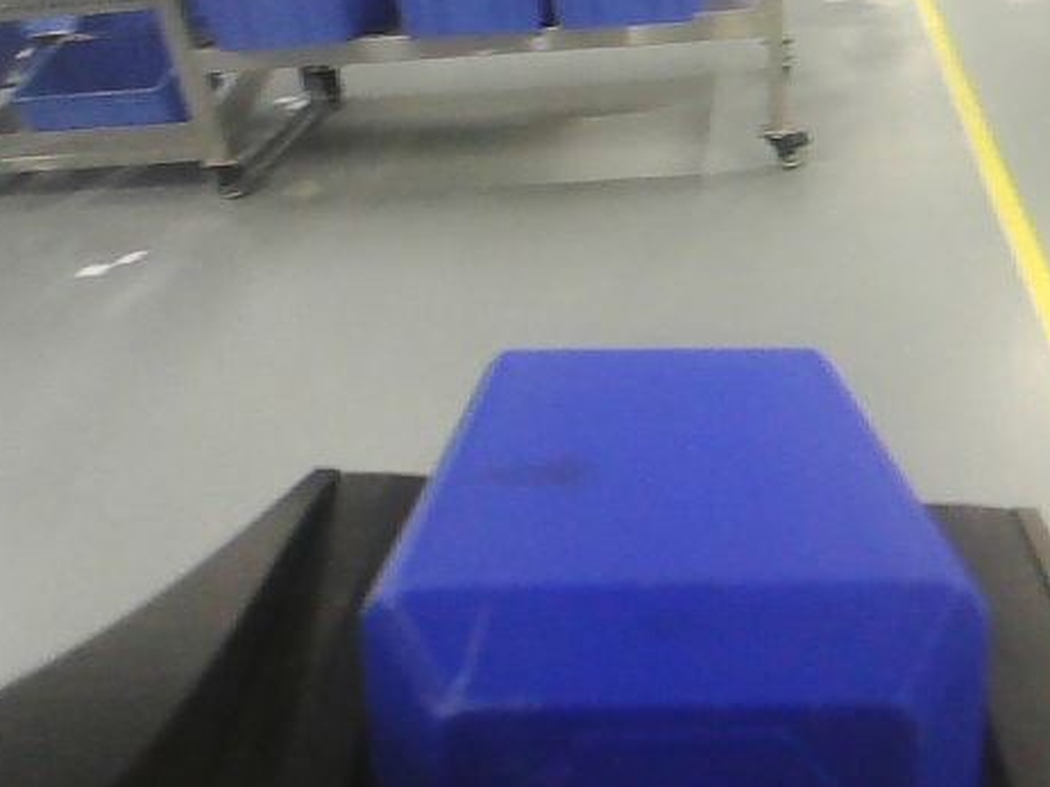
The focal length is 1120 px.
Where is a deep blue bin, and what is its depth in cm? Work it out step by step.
Location: (676, 627)
Endpoints: (363, 636), (983, 636)
Span in the image = 983 - 363 = 620 px
Physical span ≈ 4.2 cm
Depth = focal length * physical span / span in the image = 1120 * 4.2 / 620 = 7.6 cm
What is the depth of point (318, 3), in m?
2.576
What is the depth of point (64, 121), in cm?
287.4
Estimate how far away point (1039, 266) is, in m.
2.205
